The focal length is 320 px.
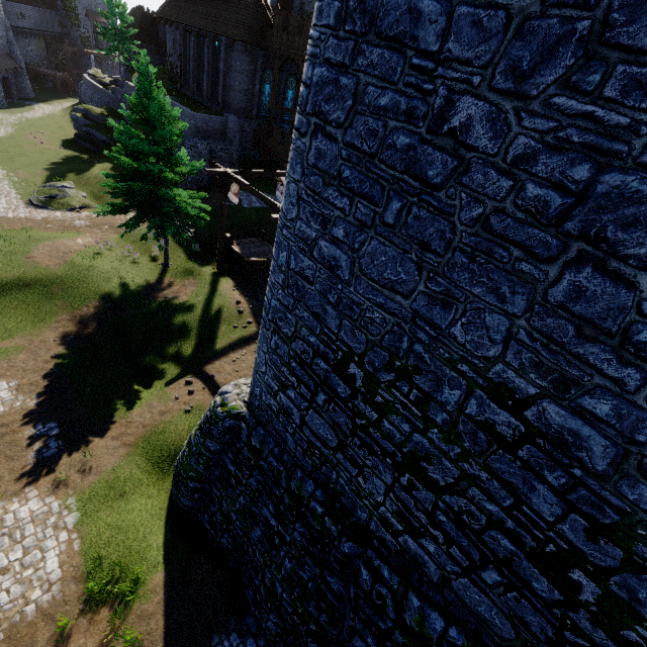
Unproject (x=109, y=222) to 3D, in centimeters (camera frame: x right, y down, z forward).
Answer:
(-1671, -786, 2528)

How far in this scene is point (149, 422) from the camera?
1309 cm

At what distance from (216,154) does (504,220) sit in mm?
34237

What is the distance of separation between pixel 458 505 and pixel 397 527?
1.53m

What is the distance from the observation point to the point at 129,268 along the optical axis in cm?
2067

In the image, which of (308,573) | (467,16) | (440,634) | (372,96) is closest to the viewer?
(467,16)

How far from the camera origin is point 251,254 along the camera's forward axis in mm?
22641

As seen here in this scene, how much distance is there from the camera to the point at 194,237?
2459cm

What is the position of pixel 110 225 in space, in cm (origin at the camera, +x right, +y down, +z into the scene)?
(-1646, -754, 2502)

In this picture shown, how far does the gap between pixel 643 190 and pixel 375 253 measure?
252cm

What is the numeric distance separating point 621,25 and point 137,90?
1894 centimetres

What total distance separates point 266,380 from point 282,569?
4.58m

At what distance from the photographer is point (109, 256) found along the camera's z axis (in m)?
21.1

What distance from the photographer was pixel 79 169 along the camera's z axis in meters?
31.3

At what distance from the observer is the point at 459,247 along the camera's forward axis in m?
3.48

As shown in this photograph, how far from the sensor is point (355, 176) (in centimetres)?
416

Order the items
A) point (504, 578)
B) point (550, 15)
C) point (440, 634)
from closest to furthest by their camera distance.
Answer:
point (550, 15) < point (504, 578) < point (440, 634)

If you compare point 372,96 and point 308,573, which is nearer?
point 372,96

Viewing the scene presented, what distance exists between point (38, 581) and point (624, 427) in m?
13.3

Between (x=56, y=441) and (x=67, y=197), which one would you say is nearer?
(x=56, y=441)

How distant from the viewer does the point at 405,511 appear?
5250 millimetres

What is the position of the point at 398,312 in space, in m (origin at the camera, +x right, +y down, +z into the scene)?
(0.99, -0.14, 4.27)

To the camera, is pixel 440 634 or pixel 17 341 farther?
pixel 17 341
